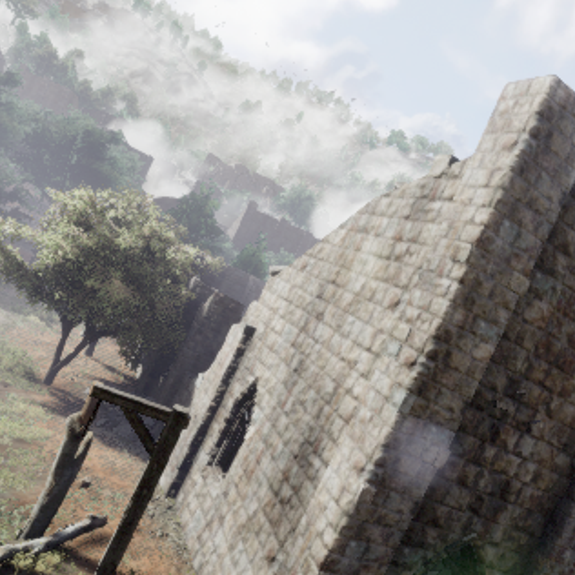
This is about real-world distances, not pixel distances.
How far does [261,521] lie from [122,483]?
7.17 m

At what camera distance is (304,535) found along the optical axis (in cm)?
1023

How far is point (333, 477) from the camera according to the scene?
1021cm

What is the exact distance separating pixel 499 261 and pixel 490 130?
2472 millimetres

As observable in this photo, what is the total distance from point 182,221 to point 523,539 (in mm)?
46331

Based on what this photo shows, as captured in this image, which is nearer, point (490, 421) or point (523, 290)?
point (523, 290)

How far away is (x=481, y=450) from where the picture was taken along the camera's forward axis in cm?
1042

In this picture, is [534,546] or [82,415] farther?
[82,415]

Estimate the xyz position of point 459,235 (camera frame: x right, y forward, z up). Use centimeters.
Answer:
(299, 976, 88)

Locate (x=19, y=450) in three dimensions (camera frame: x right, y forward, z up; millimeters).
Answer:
(-7471, 17892, -4758)

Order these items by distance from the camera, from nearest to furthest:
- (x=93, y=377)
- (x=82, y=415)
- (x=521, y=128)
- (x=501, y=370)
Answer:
1. (x=521, y=128)
2. (x=501, y=370)
3. (x=82, y=415)
4. (x=93, y=377)

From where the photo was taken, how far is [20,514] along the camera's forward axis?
1454cm

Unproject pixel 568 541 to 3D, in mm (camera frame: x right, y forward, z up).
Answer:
(5888, 10948, -5322)

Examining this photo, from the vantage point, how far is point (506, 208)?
9.27m

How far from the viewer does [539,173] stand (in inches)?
368

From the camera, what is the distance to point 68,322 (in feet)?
80.8

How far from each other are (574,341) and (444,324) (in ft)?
10.8

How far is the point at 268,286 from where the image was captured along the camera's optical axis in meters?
18.9

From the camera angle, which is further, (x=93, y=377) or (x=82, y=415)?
(x=93, y=377)

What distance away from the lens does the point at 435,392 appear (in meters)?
9.46

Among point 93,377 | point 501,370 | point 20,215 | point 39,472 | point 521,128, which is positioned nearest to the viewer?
point 521,128

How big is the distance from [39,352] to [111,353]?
5991mm

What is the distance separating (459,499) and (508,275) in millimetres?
4416
